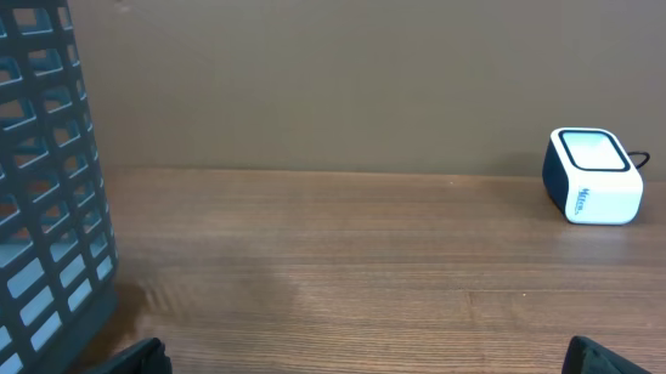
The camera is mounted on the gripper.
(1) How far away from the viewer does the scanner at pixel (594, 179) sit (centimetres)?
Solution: approximately 46.5 centimetres
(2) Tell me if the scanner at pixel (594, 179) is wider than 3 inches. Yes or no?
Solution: yes
